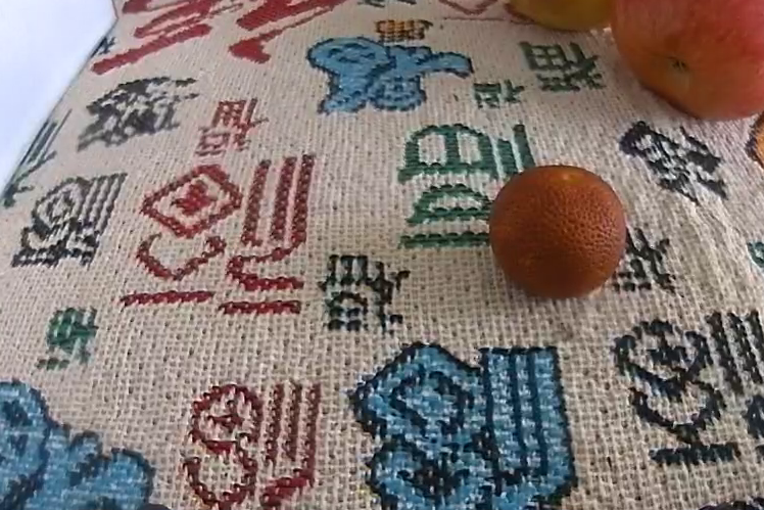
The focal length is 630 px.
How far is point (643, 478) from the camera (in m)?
0.119
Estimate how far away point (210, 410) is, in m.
0.131
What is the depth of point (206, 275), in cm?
15.4
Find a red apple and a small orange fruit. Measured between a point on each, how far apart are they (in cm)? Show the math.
Red apple: at (706, 8), depth ~ 16.0 cm
Small orange fruit: at (559, 221), depth ~ 12.9 cm
Difference across the image ~ 9.4 cm
Depth difference = 16.0 - 12.9 = 3.1 cm
Distance = sqrt(difference across the image**2 + depth difference**2) = sqrt(9.4**2 + 3.1**2) = 9.9 cm
